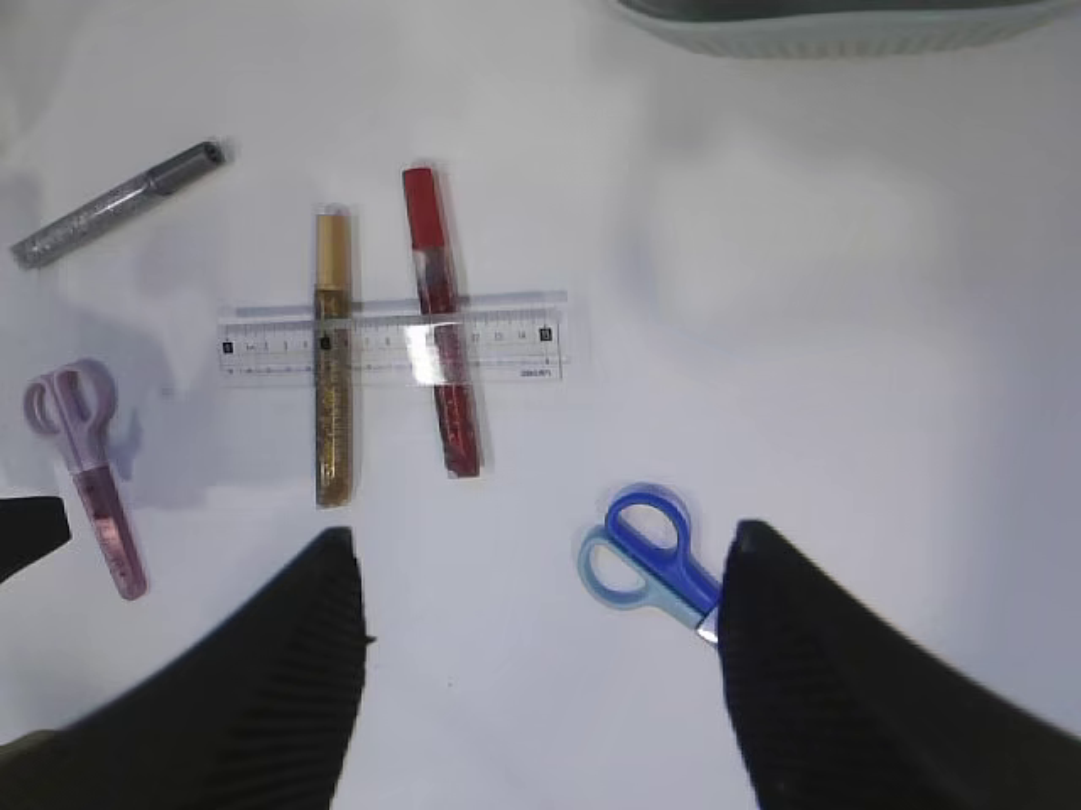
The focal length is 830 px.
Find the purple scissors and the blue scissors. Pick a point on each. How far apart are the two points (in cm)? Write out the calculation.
Purple scissors: at (61, 414), depth: about 42.4 cm
Blue scissors: at (678, 586), depth: about 33.0 cm
Gap across the image: about 30.5 cm
Depth gap = 42.4 - 33.0 = 9.4 cm
Distance = sqrt(gap across the image^2 + depth gap^2) = sqrt(30.5^2 + 9.4^2) = 31.9 cm
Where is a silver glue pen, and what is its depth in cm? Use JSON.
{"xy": [137, 194], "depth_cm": 38.5}
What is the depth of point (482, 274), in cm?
34.6
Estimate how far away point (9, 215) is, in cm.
42.8
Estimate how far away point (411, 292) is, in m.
0.357
